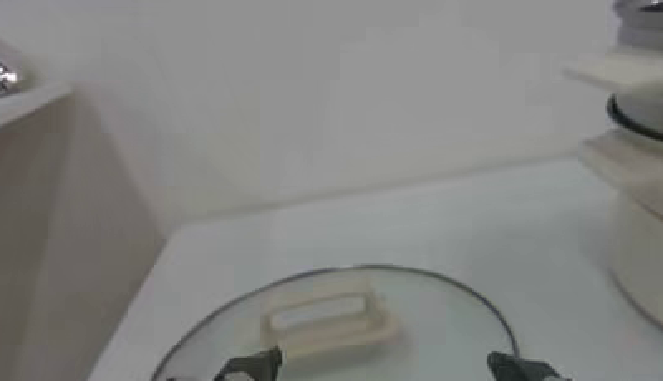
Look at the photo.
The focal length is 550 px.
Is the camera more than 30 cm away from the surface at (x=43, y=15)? yes
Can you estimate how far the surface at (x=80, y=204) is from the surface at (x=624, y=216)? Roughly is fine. 65 cm
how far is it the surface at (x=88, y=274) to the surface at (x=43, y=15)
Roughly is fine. 34 cm
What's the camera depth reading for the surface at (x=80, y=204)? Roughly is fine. 74 cm
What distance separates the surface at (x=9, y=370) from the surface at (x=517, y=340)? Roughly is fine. 78 cm
